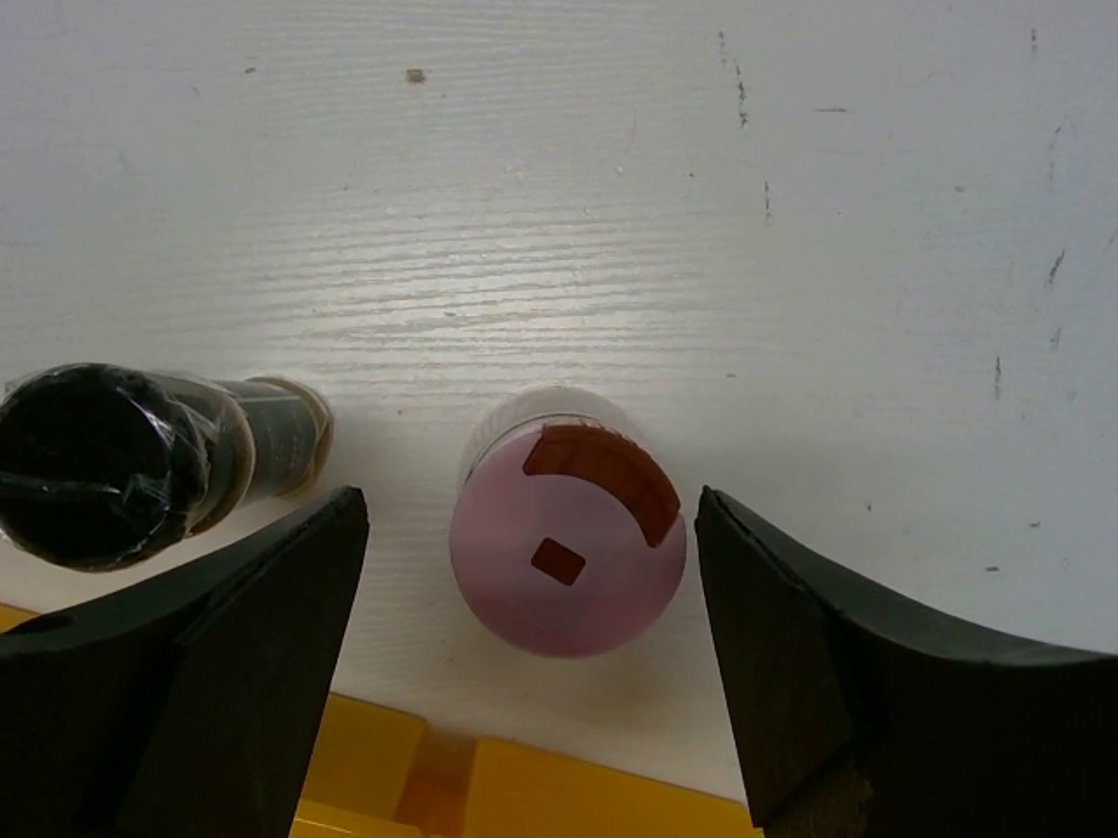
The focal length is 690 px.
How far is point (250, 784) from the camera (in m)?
0.095
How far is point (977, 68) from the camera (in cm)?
23.8
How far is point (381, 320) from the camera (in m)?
0.235
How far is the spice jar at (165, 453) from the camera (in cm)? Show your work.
Actual size ≈ 3.6 cm
Endpoints: (165, 372), (165, 549)
Size in the image = 549 - 372 = 177 px
Depth = focal length × actual size / size in the image = 690 × 3.6 / 177 = 14.0 cm
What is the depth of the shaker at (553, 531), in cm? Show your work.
Actual size ≈ 4.6 cm
Endpoints: (461, 595), (655, 462)
Size in the image = √((655 - 461)² + (595 - 462)²) = 235 px
Depth = focal length × actual size / size in the image = 690 × 4.6 / 235 = 13.5 cm
